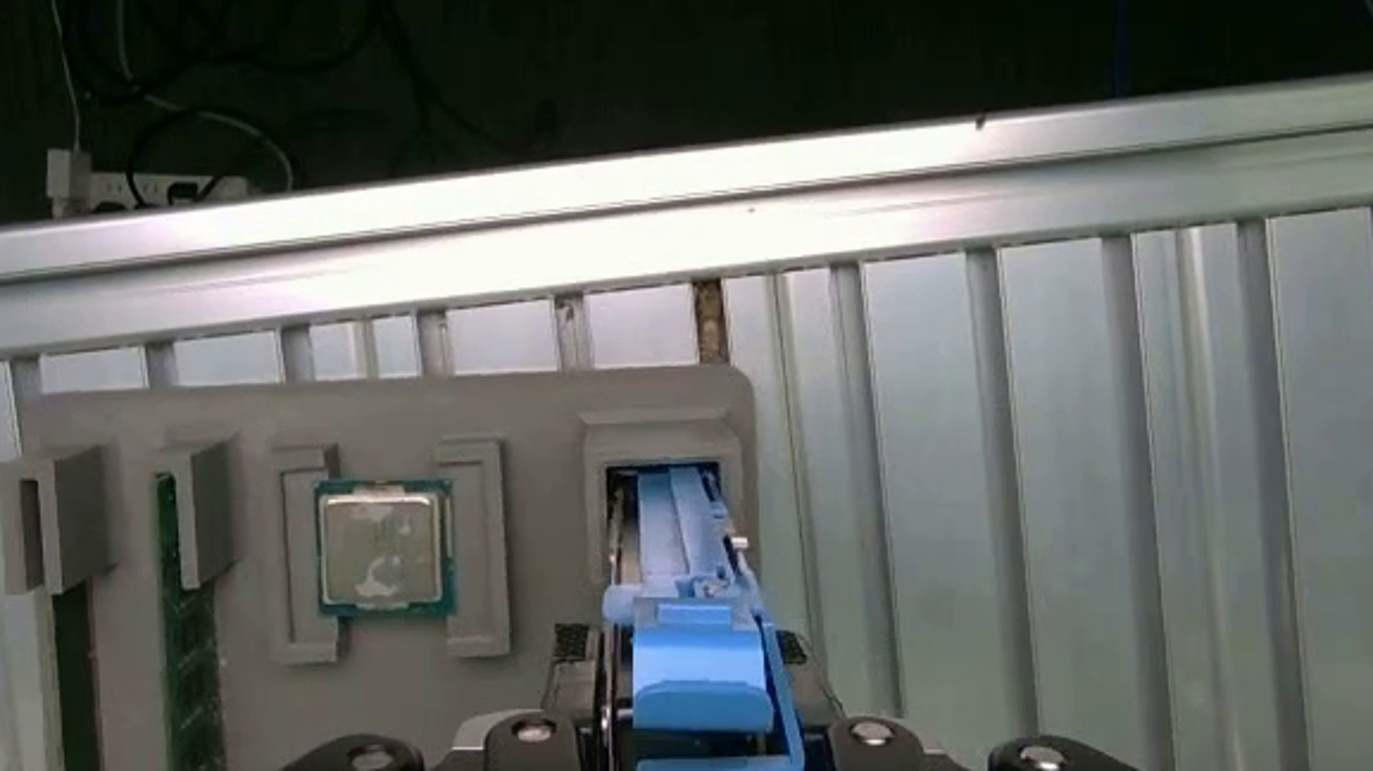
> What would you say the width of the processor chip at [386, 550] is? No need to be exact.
~4 centimetres
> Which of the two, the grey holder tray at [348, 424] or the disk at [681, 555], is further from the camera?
the grey holder tray
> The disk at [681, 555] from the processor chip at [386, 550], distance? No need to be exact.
~11 centimetres
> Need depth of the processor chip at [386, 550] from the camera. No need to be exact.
~25 centimetres
